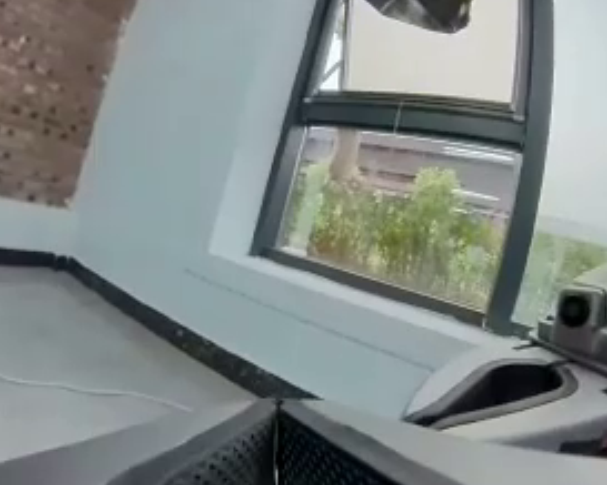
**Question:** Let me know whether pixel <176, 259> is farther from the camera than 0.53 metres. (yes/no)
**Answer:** Yes.

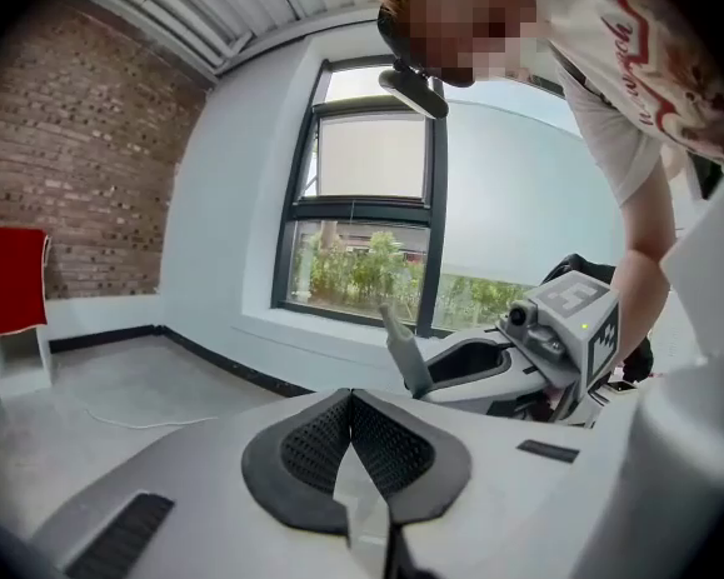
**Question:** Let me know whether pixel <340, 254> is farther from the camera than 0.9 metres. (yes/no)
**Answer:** Yes.

